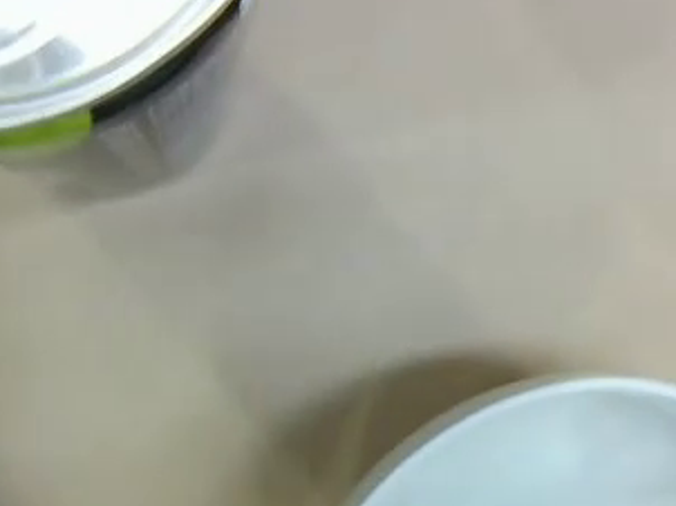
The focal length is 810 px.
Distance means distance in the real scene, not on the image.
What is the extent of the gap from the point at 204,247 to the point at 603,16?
0.118 meters

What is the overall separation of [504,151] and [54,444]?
0.404 feet

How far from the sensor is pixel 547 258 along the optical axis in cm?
19.6

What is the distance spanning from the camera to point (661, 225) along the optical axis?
8.12 inches

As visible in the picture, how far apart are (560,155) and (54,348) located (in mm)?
127

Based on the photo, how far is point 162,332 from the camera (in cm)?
17.0

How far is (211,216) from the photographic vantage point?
17.3 centimetres

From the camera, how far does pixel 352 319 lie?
182 mm

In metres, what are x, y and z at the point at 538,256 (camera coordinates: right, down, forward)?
(0.049, 0.000, 0.195)

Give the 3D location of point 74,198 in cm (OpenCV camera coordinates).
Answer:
(-5.5, -1.2, 16.4)

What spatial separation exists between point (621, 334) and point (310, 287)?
3.34 inches

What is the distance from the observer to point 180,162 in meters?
0.170

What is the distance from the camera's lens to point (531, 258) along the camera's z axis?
0.195 m

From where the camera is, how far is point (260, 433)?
176 millimetres

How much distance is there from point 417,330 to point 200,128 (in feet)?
0.220

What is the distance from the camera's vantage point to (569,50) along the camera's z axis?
7.73 inches

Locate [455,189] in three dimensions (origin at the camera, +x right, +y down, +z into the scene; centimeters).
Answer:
(2.7, -1.5, 18.8)
